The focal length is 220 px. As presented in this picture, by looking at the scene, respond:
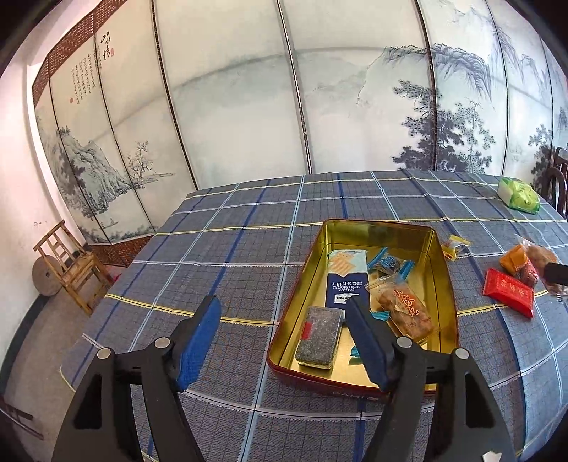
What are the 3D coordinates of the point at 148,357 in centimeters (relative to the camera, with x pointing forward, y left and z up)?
(6.1, 4.9, -4.2)

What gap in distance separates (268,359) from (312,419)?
0.260 feet

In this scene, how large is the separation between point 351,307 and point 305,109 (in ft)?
2.422

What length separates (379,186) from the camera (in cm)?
51.4

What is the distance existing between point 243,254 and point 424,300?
0.977ft

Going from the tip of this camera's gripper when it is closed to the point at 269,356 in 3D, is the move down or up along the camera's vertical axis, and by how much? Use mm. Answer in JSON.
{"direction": "down", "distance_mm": 65}

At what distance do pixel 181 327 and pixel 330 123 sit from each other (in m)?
0.767

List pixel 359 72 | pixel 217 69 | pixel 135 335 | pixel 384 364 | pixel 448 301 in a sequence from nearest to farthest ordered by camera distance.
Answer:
pixel 384 364
pixel 448 301
pixel 135 335
pixel 359 72
pixel 217 69

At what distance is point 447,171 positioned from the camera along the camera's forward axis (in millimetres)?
543

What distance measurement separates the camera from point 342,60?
0.518 metres

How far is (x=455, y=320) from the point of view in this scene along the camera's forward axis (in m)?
0.154

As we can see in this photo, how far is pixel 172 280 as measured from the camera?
354 millimetres

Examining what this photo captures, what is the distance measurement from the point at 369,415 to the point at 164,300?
1.093 feet

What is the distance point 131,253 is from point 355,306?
1.695 meters

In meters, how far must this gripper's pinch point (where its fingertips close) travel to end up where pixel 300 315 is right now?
0.133

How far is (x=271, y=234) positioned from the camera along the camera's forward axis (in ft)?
1.374

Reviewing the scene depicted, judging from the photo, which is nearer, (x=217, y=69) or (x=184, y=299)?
(x=184, y=299)

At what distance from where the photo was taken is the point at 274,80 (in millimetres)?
599

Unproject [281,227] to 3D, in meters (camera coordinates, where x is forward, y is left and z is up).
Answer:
(0.431, 0.002, 0.028)

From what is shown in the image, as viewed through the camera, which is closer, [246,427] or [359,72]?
[246,427]

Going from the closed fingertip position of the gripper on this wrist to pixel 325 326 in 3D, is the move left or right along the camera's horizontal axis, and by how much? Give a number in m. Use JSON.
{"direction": "right", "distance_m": 0.043}

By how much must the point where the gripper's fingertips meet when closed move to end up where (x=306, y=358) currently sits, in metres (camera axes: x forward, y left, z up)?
(0.056, -0.023, -0.077)

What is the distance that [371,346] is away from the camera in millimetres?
76

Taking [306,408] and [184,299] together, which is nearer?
[306,408]

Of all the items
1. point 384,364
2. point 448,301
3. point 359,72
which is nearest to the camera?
point 384,364

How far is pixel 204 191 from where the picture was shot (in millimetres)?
709

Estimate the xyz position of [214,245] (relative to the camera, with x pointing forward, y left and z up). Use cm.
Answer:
(42.1, 13.6, -0.7)
